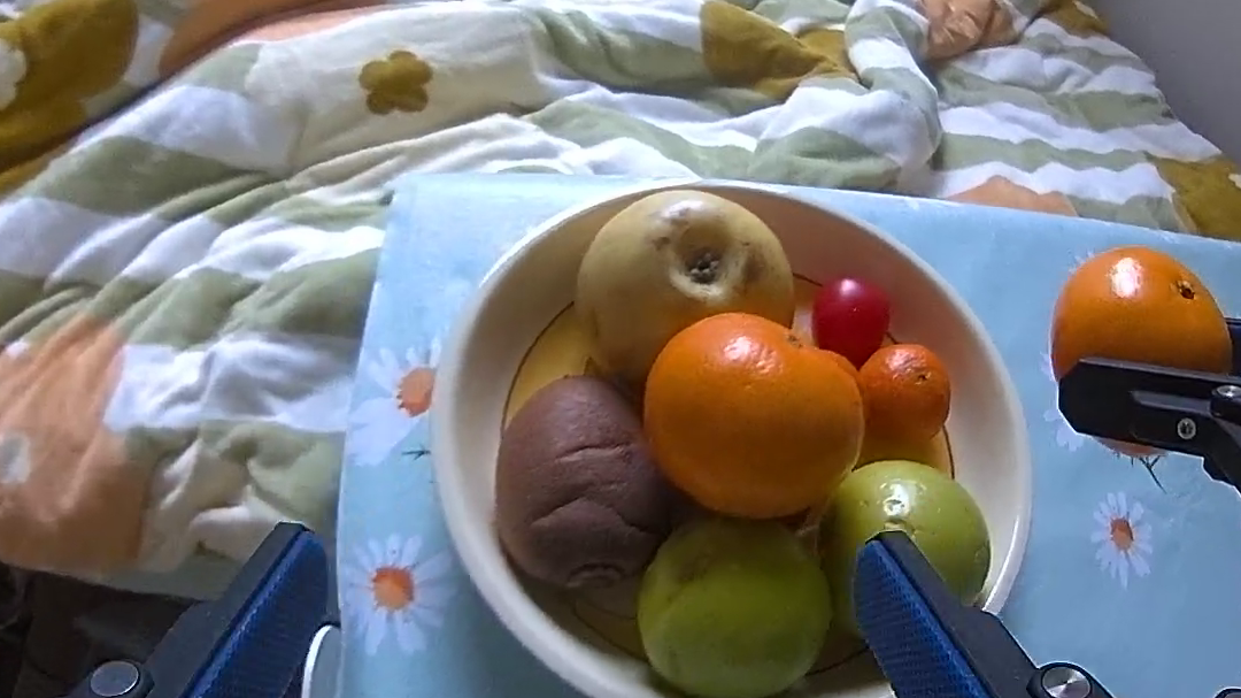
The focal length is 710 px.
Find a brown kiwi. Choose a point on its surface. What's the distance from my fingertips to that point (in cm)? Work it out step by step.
Where the fingertips would meet: pixel (592, 524), depth ≈ 13.1 cm
Brown kiwi: pixel (583, 495), depth ≈ 18.9 cm
Forward = object depth − fingertip depth = 18.9 − 13.1 = 5.8 cm
Right of the fingertips ≈ -0.3 cm
Down from the fingertips ≈ 0.7 cm
Distance = √(forward² + right² + down²) = √(5.8² + (-0.3)² + 0.7²) = 5.8 cm
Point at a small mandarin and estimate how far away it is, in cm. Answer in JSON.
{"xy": [908, 391], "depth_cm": 21.9}
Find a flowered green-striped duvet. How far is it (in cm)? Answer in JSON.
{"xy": [370, 75], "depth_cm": 58.7}
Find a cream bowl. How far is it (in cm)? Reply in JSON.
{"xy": [473, 466], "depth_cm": 20.7}
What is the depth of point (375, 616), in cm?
20.2
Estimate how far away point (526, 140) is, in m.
0.583
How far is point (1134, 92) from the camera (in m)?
0.720
